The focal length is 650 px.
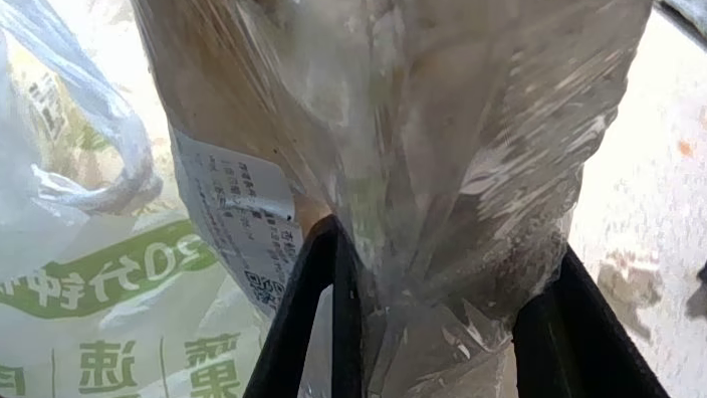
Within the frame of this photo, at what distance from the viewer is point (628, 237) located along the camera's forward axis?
432 millimetres

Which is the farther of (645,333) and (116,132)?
(645,333)

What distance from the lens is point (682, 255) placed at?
425 mm

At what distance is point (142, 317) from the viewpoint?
0.844ft

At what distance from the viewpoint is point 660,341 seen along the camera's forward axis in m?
0.378

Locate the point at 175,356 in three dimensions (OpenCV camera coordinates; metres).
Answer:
(-0.076, 0.067, 0.272)

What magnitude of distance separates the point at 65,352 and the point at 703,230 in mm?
406

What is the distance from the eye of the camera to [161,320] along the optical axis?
0.260m

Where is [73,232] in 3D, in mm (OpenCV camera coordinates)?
(-99, 12, 232)

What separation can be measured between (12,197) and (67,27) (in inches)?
2.93

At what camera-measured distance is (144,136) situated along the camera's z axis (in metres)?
0.237

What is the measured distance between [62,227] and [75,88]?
1.99 inches

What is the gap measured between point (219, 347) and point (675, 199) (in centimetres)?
35.1

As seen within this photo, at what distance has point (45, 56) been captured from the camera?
0.812 feet

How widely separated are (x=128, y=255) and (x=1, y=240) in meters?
0.044

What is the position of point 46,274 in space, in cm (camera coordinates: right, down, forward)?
(-11.3, 2.8, 24.0)

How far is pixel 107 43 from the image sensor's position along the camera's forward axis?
27.0cm

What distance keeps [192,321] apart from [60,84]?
0.103 meters

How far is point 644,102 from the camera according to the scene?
0.540 m
